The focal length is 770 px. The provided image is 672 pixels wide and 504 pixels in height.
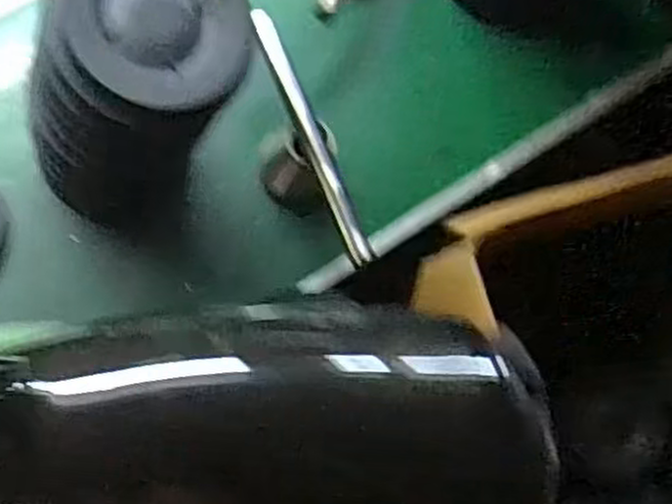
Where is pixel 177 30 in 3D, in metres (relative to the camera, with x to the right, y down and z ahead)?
(-0.094, -0.125, 0.455)

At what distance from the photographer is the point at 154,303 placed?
60.8cm

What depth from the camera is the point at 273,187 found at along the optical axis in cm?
65.6

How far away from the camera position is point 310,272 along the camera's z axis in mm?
653

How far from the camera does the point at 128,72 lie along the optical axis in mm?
436

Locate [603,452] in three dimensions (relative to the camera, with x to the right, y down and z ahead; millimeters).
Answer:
(297, 235, 933)

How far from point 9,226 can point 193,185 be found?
0.492ft

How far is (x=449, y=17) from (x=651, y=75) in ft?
0.63

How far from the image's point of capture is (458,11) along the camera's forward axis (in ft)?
2.45

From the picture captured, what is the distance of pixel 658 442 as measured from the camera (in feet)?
2.97

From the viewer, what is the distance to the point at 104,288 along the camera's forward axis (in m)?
0.60

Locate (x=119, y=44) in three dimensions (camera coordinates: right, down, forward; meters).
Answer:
(-0.124, -0.115, 0.437)

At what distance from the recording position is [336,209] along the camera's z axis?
600 millimetres

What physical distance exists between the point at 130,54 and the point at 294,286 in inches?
10.37

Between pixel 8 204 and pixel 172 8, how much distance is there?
223 millimetres

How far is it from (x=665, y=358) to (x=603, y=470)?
14.2 centimetres

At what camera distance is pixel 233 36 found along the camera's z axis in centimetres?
47.1
